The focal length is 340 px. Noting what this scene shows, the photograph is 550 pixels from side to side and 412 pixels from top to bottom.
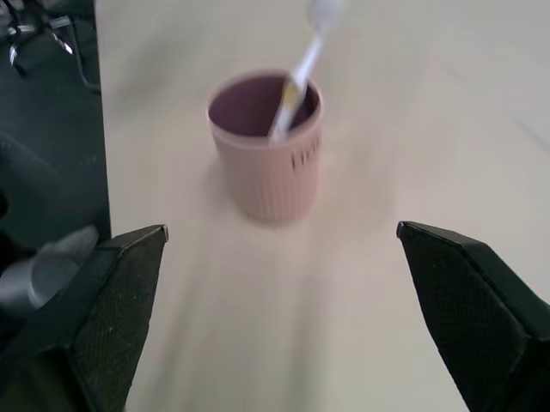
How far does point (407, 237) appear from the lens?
10.0cm

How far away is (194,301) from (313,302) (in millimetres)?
82

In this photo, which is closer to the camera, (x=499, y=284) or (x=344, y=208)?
(x=499, y=284)

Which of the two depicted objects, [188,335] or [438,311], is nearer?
[438,311]

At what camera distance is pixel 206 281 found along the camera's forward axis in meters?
0.245

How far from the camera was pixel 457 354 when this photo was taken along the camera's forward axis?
0.074 meters

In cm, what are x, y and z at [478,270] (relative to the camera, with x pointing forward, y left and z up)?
(6.9, -4.3, -1.3)

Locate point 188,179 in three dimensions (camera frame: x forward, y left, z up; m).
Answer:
(0.296, 0.072, 0.023)

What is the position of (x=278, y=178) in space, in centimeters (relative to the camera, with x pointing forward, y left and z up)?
(21.5, -0.5, 1.7)

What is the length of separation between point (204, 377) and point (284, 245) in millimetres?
104

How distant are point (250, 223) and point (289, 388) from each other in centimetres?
12.0

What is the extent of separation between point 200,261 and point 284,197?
0.261ft

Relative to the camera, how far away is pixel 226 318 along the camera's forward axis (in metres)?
0.231

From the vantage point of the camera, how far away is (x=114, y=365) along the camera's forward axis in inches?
2.62

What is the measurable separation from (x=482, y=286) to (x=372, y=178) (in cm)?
22.3

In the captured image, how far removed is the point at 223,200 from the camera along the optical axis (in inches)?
11.02

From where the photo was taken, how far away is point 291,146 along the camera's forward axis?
197 mm

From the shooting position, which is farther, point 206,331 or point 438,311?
point 206,331

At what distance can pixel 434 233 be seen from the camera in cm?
8.6

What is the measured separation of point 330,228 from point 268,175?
0.253ft

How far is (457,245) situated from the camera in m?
0.076
